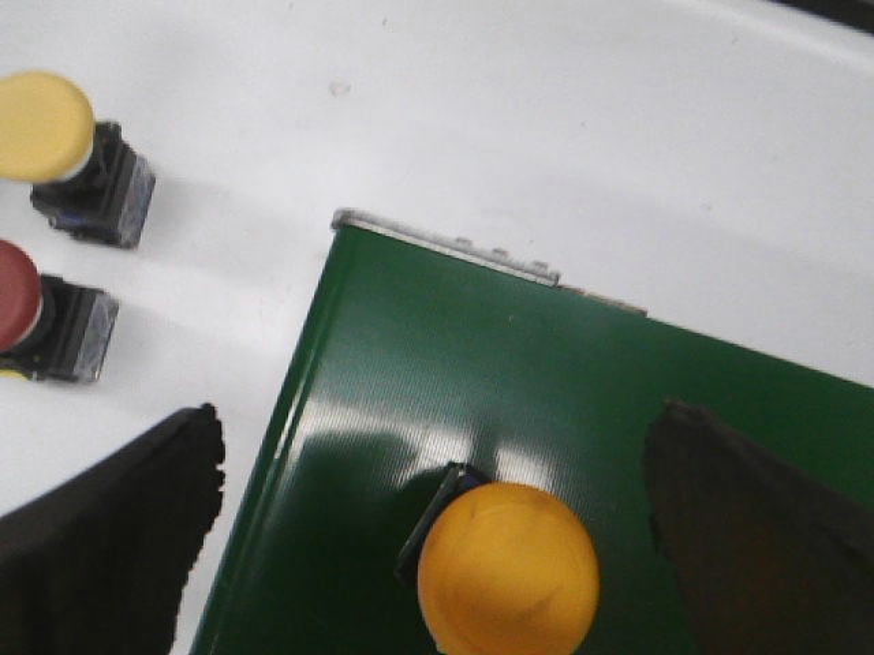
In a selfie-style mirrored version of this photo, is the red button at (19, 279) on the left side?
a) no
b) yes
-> a)
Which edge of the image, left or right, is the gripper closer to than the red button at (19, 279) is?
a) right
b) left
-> a)
